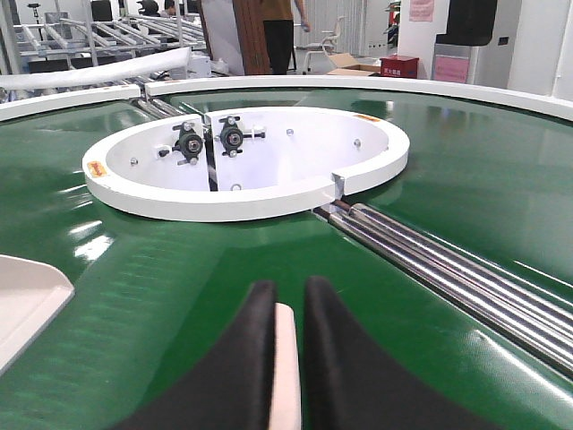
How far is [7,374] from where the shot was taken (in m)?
0.400

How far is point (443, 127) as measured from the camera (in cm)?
112.9

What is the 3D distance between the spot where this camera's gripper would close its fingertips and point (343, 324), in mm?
21

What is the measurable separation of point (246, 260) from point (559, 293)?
0.359 meters

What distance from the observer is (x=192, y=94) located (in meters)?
1.586

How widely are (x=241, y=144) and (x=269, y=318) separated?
1087 mm

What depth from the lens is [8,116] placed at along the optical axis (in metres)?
1.264

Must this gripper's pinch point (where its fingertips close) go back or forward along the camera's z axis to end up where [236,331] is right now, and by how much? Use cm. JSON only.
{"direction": "back", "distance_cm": 1.7}

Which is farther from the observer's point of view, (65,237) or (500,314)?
(65,237)

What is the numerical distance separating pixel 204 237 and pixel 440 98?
108.5 cm

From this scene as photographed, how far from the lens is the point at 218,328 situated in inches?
17.70

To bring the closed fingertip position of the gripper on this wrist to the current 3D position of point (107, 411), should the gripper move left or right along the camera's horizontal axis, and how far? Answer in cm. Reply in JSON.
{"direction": "left", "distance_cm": 14.6}

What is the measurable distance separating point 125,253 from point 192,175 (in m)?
0.552

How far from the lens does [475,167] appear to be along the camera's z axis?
85.5cm

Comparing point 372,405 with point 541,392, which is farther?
point 541,392

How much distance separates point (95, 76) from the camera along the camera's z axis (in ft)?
5.922

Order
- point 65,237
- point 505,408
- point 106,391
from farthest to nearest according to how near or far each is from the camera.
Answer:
point 65,237 → point 106,391 → point 505,408

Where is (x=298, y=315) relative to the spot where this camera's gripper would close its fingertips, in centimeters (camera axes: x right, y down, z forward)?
(1.1, 9.1, 34.2)

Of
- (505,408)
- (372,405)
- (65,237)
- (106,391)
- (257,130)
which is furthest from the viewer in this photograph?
(257,130)

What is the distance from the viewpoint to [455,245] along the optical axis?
594mm

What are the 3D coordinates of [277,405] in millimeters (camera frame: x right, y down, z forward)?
(-6, 136, 293)

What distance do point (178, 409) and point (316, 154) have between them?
110.5 cm

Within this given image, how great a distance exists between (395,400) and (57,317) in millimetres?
490

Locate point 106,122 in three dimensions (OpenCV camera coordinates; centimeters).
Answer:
(-50.5, -21.6, 123.7)

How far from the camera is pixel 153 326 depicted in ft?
1.488

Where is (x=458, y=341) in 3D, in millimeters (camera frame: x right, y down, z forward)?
(162, 135, 423)

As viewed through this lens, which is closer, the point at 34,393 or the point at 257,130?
the point at 34,393
